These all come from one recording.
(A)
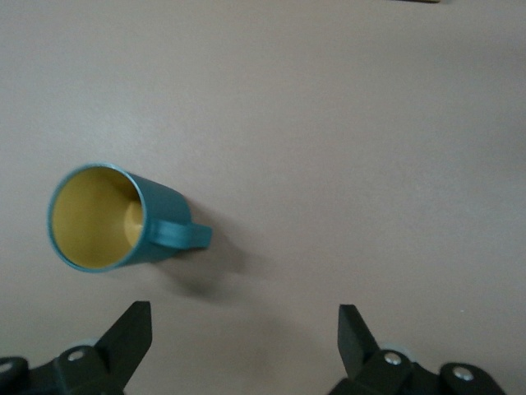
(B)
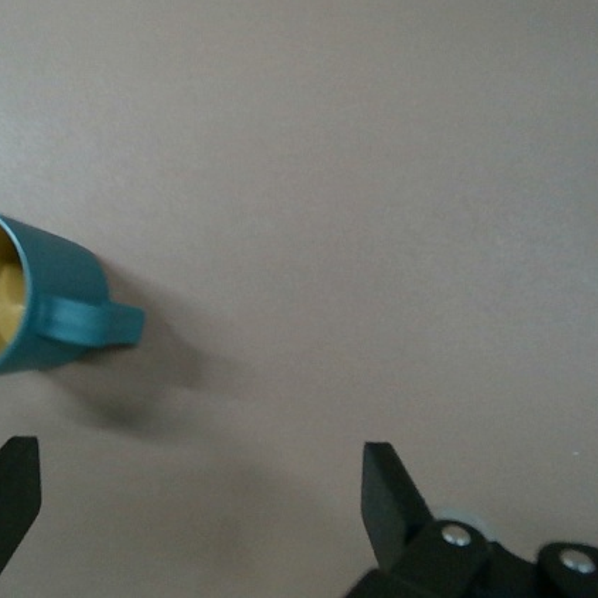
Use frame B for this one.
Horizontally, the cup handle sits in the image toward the left.
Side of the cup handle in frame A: left.
